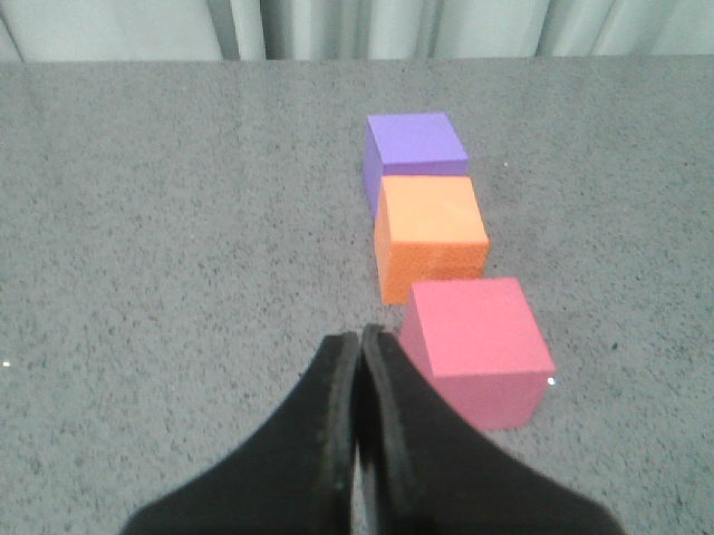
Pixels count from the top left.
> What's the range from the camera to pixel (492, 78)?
About 0.586 m.
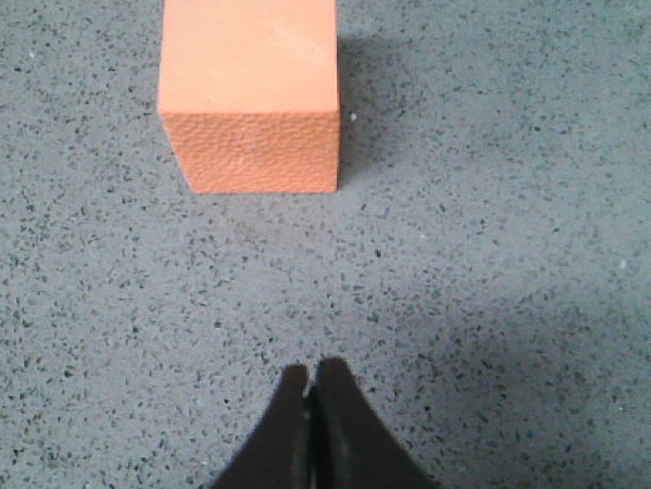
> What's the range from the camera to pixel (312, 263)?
About 0.243 m.
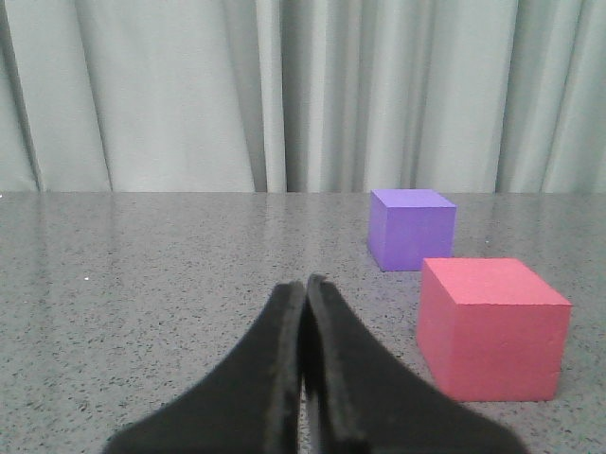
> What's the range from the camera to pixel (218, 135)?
About 0.640 m.
